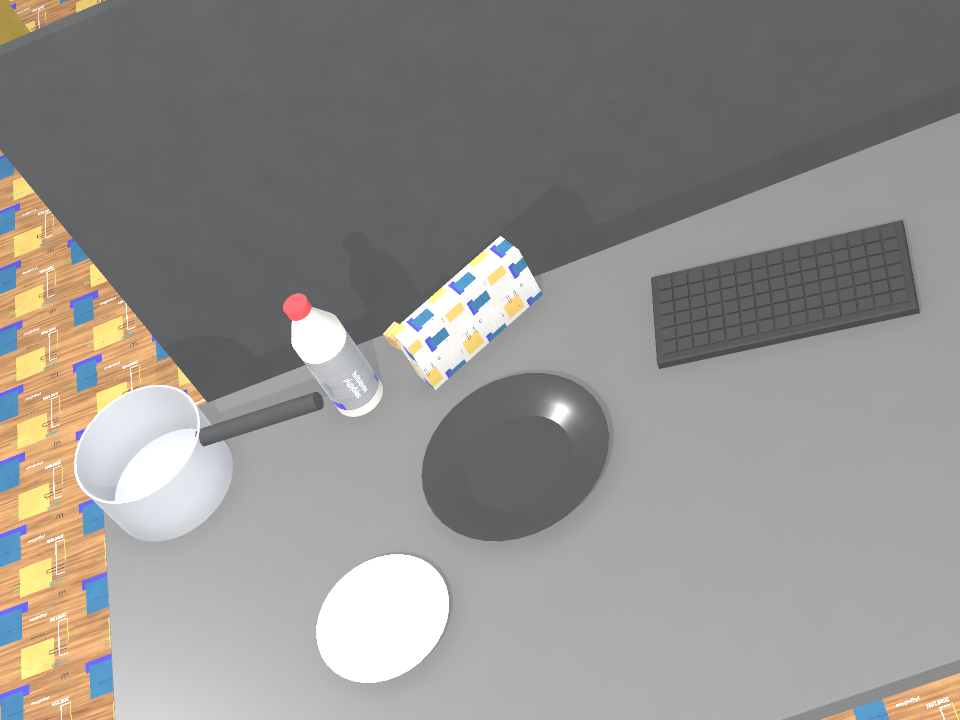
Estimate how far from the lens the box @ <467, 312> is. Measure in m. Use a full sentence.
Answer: From where the picture was taken, the box @ <467, 312> is about 2.24 m away.
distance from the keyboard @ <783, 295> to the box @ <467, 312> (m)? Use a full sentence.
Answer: The distance separating the keyboard @ <783, 295> and the box @ <467, 312> is roughly 0.37 m.
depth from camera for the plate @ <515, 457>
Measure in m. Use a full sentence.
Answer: From the look of it, the plate @ <515, 457> is 2.17 m from the camera.
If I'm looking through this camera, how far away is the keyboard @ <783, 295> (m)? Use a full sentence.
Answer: The range from the camera to the keyboard @ <783, 295> is 2.16 m.
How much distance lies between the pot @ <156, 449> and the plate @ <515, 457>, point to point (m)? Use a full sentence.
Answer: The straight-line distance between the pot @ <156, 449> and the plate @ <515, 457> is 0.50 m.
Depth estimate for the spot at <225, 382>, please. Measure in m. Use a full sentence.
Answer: The distance between the lens and the spot at <225, 382> is 2.93 m.
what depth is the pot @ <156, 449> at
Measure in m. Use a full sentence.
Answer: In this image, the depth of the pot @ <156, 449> is roughly 2.38 m.
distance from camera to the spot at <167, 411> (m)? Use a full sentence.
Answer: Seen from the camera, the spot at <167, 411> lies at a depth of 2.36 m.
